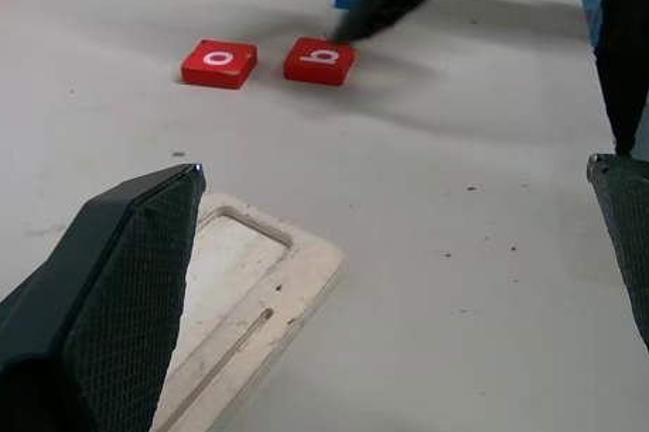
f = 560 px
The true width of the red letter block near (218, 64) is 3cm.
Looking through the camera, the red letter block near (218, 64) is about 28cm away.
